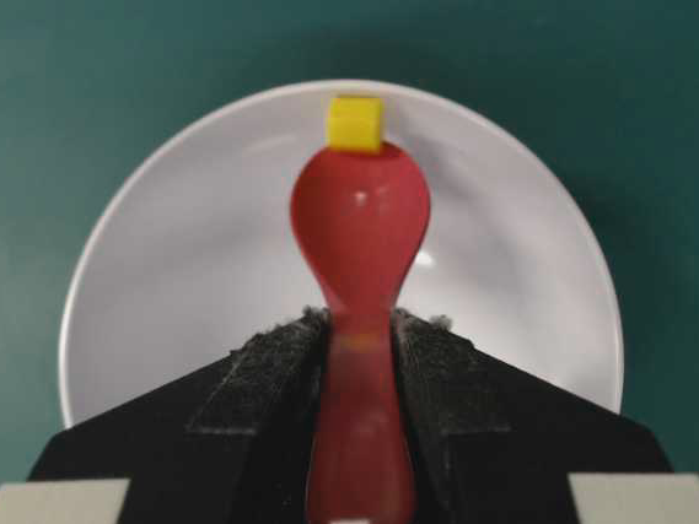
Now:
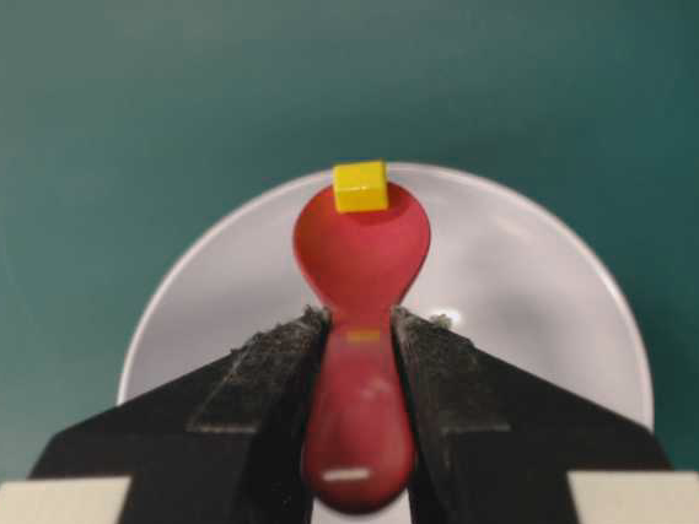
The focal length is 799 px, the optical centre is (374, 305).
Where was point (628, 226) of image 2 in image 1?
[620, 116]
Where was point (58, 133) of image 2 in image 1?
out of view
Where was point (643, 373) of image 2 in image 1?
[611, 335]
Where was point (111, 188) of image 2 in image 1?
[48, 61]
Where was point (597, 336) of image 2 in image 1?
[569, 282]
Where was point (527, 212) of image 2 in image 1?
[502, 144]
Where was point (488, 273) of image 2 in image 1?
[459, 193]
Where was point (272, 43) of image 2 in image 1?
out of view
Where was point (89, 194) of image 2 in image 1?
[24, 68]
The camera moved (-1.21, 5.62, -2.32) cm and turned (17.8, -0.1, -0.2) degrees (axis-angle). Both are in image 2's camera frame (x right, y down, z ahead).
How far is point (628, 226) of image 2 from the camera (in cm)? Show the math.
In image 1: (620, 116)
Lens distortion: small
With the camera's turn undone = (620, 116) rotated by (-17.8, 0.1, 0.2) degrees = (616, 369)
Shift in y = 369 - 226 = 143 px
Pixels from centre = 369 - 305 = 64 px
Depth = (focal length × move down - pixels from centre × move ahead) / shift = (799 × 5.62 - 64 × (-2.32)) / 143 = (4490.38 - (-148.48)) / 143 = 4638.86 / 143 = 32.4 cm
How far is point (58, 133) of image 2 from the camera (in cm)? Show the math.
In image 1: out of view, so can't triangulate
Depth ≈ 37.2 cm
